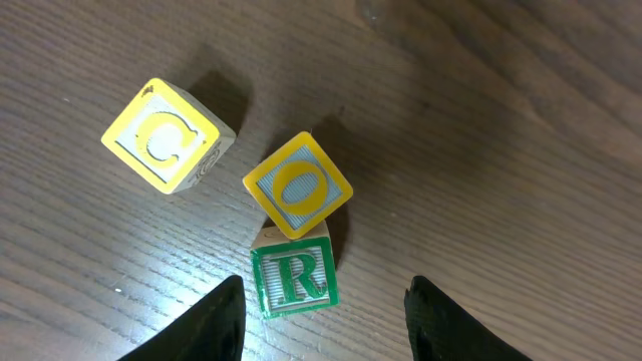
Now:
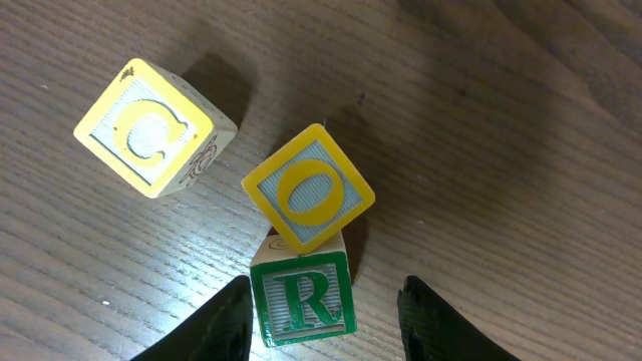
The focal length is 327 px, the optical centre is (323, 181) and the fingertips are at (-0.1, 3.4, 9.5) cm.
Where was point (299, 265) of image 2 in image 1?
[291, 248]
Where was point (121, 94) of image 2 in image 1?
[143, 108]
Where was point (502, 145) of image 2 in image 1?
[460, 149]
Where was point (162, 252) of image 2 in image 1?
[168, 244]
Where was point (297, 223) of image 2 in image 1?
[289, 213]
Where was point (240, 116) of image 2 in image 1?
[238, 125]
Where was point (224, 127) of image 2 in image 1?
[227, 135]
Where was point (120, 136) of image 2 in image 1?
[141, 142]
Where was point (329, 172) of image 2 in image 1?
[315, 172]
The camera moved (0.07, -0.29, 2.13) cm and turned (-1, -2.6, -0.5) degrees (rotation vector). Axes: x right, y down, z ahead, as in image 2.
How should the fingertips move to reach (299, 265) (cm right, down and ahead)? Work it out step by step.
Same point in image 1: (291, 248)
Lens distortion: small
Corrected for the turn = (291, 248) rotated by (1, 2.6, 0.5) degrees = (305, 242)
Disparity in y = 242 - 265 = -23 px
Pixels from centre = 242 - 181 = 61 px
Depth = (focal length · move down - pixels from centre · move ahead) / disparity = (327 · (-0.29) - 61 · 2.13) / (-23) = (-94.83 - 129.93) / (-23) = -224.76 / (-23) = 9.8 cm
Right of the camera = (x - centre x) · depth / focal length = (299 - 323) · 9.8 / 327 = -0.7 cm
Down from the camera = (y - centre y) · depth / focal length = (265 - 181) · 9.8 / 327 = 2.5 cm
From the fingertips = (right, down, depth) - fingertips = (-0.7, 2.5, 9.8) - (-0.1, 3.4, 9.5) = (-0.6, -0.9, 0.3) cm
Is that point where the fingertips would close? maybe
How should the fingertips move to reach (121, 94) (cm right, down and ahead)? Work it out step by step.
Same point in image 1: (143, 108)
Lens distortion: small
Corrected for the turn = (143, 108) rotated by (1, 2.6, 0.5) degrees = (162, 102)
Disparity in x = 162 - 121 = 41 px
Pixels from centre = 162 - 323 = -161 px
Depth = (focal length · move right - pixels from centre · move ahead) / disparity = (327 · 0.07 - (-161) · 2.13) / 41 = (22.89 - (-342.93)) / 41 = 365.82 / 41 = 8.9 cm
Right of the camera = (x - centre x) · depth / focal length = (121 - 323) · 8.9 / 327 = -5.5 cm
Down from the camera = (y - centre y) · depth / focal length = (94 - 181) · 8.9 / 327 = -2.4 cm
From the fingertips = (right, down, depth) - fingertips = (-5.5, -2.4, 8.9) - (-0.1, 3.4, 9.5) = (-5.4, -5.8, -0.6) cm
Is that point where the fingertips would close? no
